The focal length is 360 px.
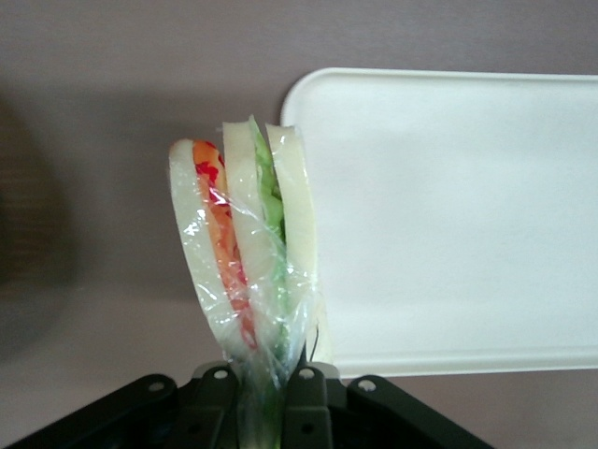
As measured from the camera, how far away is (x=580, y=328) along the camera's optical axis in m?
0.350

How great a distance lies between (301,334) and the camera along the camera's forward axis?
0.393 feet

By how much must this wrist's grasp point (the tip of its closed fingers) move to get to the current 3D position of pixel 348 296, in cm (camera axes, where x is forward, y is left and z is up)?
(14.9, -5.2, -0.5)

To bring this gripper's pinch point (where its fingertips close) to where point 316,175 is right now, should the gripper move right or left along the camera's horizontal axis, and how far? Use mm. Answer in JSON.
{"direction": "right", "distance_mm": 23}

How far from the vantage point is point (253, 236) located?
0.120m

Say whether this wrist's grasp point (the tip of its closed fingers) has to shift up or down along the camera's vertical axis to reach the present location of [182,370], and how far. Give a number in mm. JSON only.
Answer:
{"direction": "down", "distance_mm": 80}

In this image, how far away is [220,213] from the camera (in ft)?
0.398

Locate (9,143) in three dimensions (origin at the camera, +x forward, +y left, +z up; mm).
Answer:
(247, 200, 59)

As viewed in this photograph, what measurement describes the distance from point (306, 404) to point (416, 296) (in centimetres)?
24.5

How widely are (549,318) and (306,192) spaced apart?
33.2 centimetres

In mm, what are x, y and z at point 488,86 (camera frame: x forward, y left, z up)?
(252, -131, 100)

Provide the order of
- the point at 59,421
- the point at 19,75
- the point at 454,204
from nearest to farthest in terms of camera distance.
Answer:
the point at 59,421, the point at 19,75, the point at 454,204

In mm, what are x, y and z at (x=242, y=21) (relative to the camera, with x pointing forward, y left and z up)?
(228, 37, 131)

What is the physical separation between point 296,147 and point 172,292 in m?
0.219

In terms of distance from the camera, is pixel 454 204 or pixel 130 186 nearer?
pixel 130 186

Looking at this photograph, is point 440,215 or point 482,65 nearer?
point 482,65

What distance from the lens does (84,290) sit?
297 mm

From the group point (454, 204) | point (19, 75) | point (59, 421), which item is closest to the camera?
point (59, 421)

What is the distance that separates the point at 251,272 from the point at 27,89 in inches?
8.87

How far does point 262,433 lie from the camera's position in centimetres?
11.1

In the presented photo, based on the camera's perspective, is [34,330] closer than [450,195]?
No

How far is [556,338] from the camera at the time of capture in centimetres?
35.3

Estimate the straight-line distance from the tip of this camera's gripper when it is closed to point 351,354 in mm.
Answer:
196

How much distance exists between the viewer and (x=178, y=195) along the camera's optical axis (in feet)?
0.402

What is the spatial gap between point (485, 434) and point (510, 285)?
0.196m

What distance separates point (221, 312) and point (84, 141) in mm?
202

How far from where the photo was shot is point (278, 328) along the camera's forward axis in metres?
0.117
